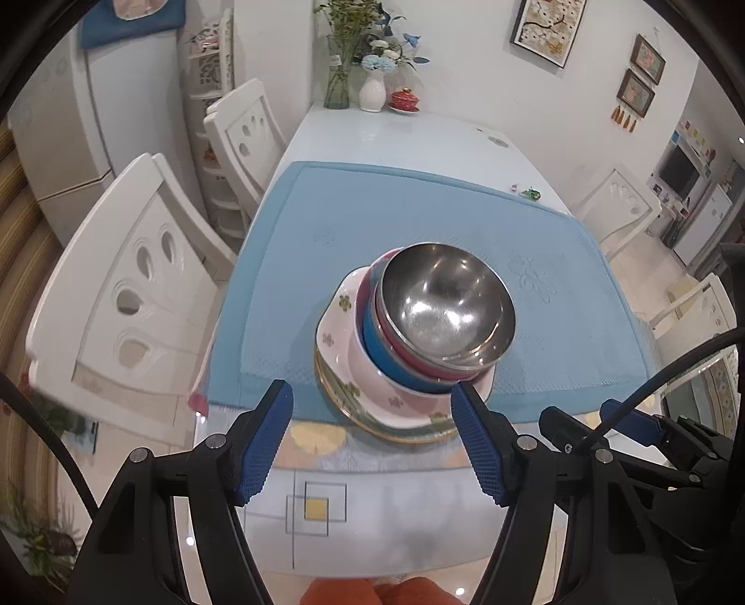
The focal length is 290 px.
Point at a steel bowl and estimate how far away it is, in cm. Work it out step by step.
Position in the image: (443, 301)
Edge pixels: (391, 258), (503, 354)
Size in the image = √((503 − 391)² + (354 − 258)²) = 148 px
Real size ≈ 11.6 cm
Distance from the camera = focal length × real size ÷ size in the image = 290 × 11.6 ÷ 148 = 22.7 cm
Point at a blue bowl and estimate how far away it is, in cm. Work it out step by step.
Position in the image: (378, 349)
Edge pixels: (362, 322), (434, 393)
Size in the image = √((434 − 362)² + (393 − 322)²) = 101 px
Real size ≈ 7.9 cm
Distance from the camera = focal length × real size ÷ size in the image = 290 × 7.9 ÷ 101 = 22.7 cm
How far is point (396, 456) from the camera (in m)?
0.26
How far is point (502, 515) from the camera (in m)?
0.23
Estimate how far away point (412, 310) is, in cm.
23.6
